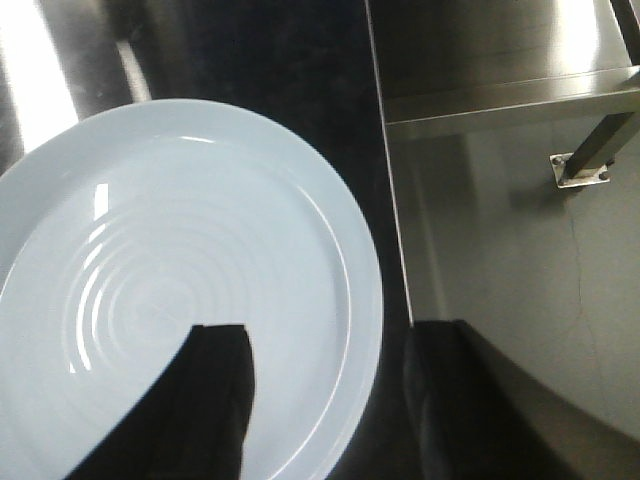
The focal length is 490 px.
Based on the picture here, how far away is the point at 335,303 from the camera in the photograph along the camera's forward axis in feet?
0.665

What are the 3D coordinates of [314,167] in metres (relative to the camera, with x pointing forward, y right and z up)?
(0.213, -0.003, 0.024)

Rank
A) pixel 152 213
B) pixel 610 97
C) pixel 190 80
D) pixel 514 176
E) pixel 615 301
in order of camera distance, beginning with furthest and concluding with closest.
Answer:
pixel 514 176
pixel 615 301
pixel 610 97
pixel 190 80
pixel 152 213

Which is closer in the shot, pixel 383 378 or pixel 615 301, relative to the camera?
pixel 383 378

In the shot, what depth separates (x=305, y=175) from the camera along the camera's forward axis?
21.6 centimetres

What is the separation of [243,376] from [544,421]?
54 mm

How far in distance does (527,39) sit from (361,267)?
64.2 centimetres

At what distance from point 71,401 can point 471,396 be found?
166 millimetres

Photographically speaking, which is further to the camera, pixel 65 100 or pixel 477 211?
pixel 477 211

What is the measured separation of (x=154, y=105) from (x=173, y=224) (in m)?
0.055

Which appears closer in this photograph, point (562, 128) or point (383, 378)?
point (383, 378)

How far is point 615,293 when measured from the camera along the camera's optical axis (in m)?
0.932

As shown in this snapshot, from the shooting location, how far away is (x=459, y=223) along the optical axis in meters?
1.029

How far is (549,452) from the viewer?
0.224ft

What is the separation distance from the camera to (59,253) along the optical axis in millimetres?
220

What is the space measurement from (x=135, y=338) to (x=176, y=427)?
13.2 centimetres

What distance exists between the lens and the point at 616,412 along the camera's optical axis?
871mm

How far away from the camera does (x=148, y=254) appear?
21.5 cm

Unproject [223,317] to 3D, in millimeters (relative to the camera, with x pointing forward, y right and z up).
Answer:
(198, -38, -37)

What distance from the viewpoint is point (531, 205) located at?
40.01 inches

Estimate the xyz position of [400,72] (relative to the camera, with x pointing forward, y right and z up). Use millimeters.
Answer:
(715, 114, 217)

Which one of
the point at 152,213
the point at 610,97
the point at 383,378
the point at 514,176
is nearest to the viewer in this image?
the point at 383,378

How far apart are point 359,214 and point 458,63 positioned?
0.582m
